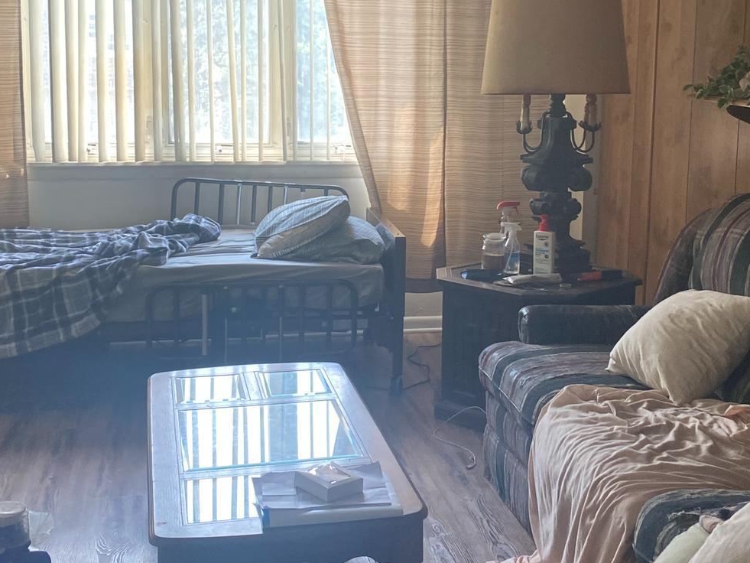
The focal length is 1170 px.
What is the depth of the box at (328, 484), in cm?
265.7
